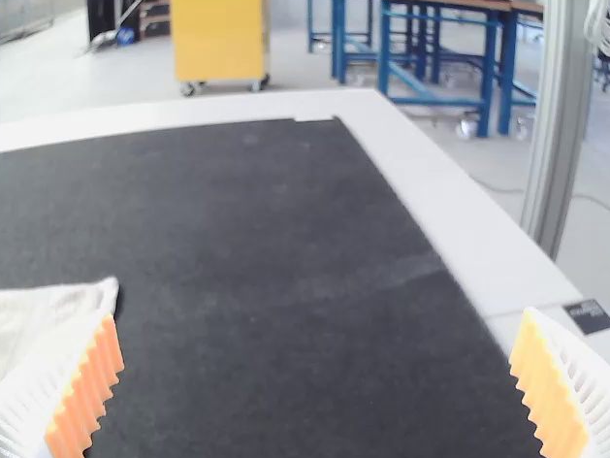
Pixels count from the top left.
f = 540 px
Measured from the camera, pixel (275, 156) is 77.0 cm away.
The actual distance between pixel (303, 206) and pixel (136, 300) is close to 24.1 cm.
Seen from the camera, pixel (308, 404) lies at a depth of 34.7 cm.
Between pixel (305, 360) and pixel (275, 156), the distance is 43.5 cm.
The Euclidean distance from pixel (297, 377) to pixel (434, 427) measures 10.6 cm.
Comparing how far pixel (303, 206) and pixel (297, 377) are from the camera, the nearer is pixel (297, 377).
Of pixel (305, 360) and pixel (434, 427), the more remote from the camera is pixel (305, 360).
In camera coordinates, pixel (136, 300) has a depth of 45.4 cm.
